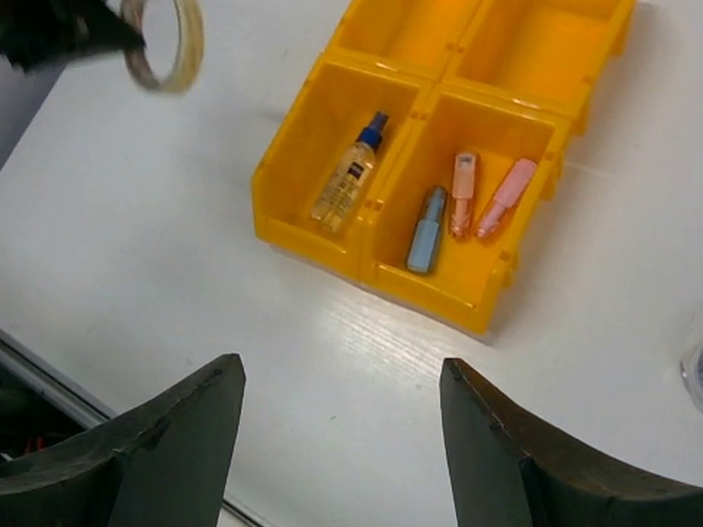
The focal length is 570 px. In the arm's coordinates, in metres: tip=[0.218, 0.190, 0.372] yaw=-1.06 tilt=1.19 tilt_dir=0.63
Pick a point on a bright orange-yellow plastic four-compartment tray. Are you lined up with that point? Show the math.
Bright orange-yellow plastic four-compartment tray: pixel (481, 54)
Going straight down, the gripper lands at: (480, 441)
Error right in the picture ≈ 0.026 m
Error up in the picture ≈ 0.336 m
Picture right, in the arm's axes = (cos(yaw), sin(yaw)) = (cos(-1.06), sin(-1.06)) = (0.489, -0.872)
Picture up, in the arm's axes = (-sin(yaw), cos(yaw)) = (0.872, 0.489)
Move = error right × picture right + error up × picture up = 0.026 × (0.489, -0.872) + 0.336 × (0.872, 0.489) = (0.306, 0.142) m
New position = tip + move = (0.218, 0.190) + (0.306, 0.142) = (0.524, 0.332) m
Distance to move = √(0.306² + 0.142²) = 0.337 m
Lined up (within 0.02 m)? 0.337 ≥ 0.02, so no
